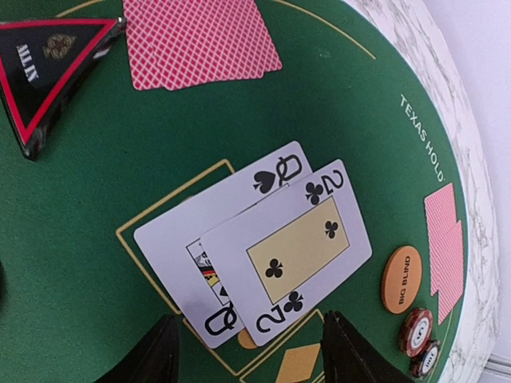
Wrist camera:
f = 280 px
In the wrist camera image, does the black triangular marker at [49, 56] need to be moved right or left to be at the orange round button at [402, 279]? Right
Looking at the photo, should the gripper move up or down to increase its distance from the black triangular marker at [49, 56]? Down
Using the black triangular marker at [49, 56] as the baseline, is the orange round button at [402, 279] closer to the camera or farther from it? Farther
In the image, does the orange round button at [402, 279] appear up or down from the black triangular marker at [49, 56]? Down
